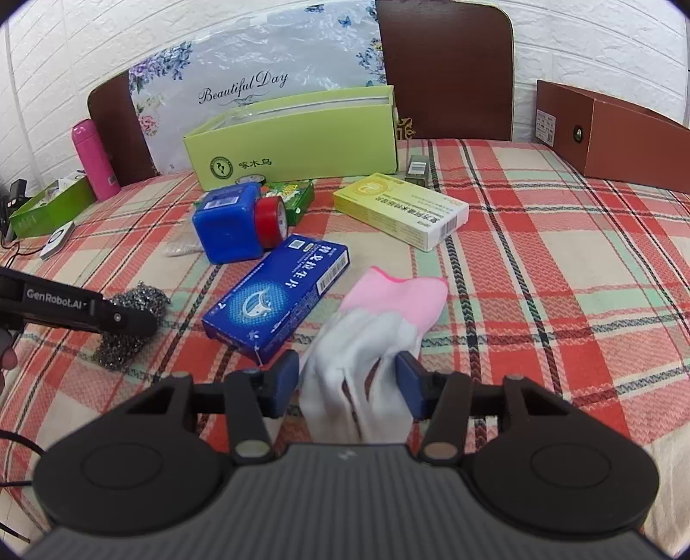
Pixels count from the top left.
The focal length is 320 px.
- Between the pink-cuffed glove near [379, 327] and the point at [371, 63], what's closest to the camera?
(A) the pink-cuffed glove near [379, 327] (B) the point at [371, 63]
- A
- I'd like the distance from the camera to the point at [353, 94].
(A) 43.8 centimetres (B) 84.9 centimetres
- A
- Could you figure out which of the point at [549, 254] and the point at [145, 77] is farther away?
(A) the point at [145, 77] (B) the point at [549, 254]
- A
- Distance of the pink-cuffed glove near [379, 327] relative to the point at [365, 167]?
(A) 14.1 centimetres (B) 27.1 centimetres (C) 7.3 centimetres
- B
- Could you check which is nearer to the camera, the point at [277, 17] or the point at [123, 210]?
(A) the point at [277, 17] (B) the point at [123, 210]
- A
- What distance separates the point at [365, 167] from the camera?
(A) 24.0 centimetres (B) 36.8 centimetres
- B
